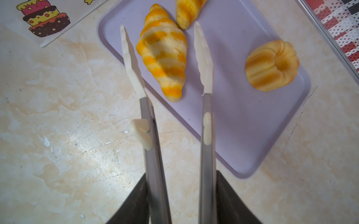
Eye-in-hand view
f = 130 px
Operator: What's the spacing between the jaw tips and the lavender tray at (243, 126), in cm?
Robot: 21.0 centimetres
